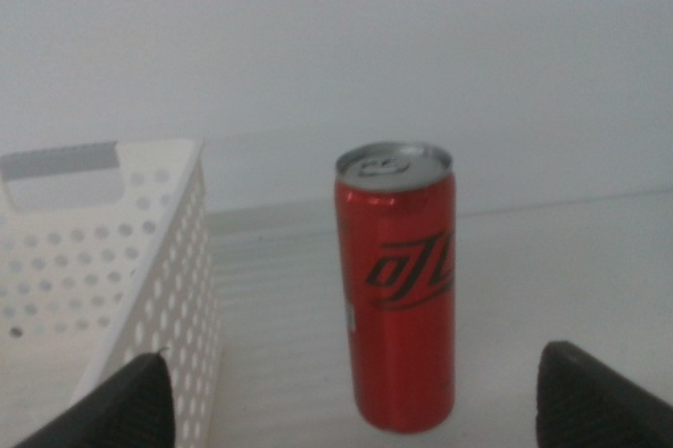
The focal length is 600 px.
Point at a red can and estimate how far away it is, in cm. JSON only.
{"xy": [394, 190], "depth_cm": 25.3}
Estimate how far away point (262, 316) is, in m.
0.443
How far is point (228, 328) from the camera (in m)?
0.433
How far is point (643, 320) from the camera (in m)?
0.390
